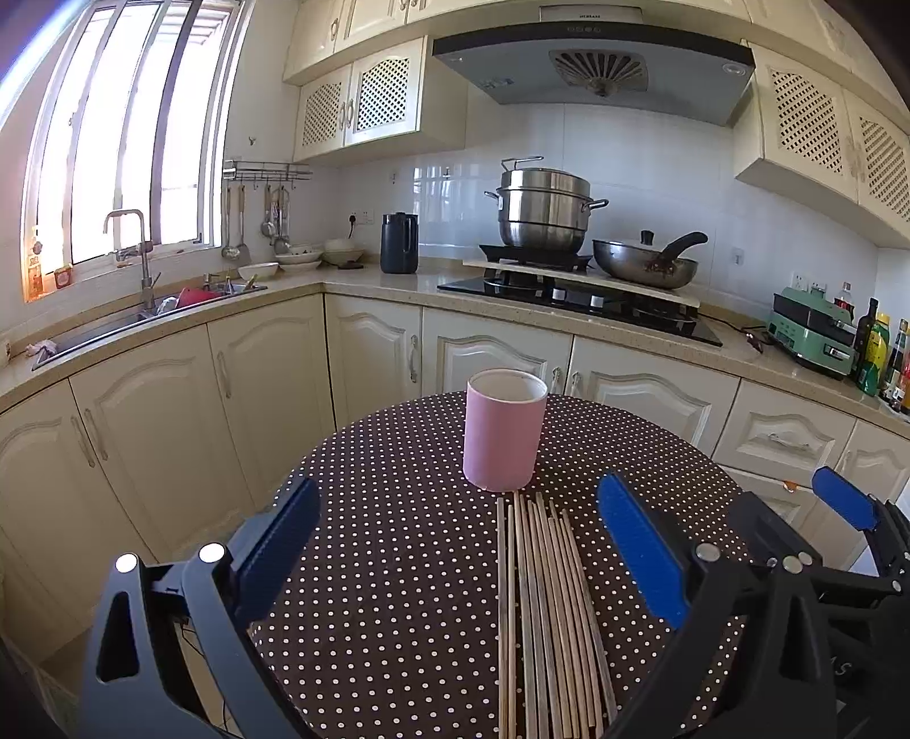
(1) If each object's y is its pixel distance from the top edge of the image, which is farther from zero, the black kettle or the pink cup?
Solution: the pink cup
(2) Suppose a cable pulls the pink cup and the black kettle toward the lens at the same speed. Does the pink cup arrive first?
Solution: yes
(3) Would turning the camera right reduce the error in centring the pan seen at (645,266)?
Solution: yes
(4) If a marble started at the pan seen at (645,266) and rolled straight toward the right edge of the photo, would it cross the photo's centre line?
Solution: no
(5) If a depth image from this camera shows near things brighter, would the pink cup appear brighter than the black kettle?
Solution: yes
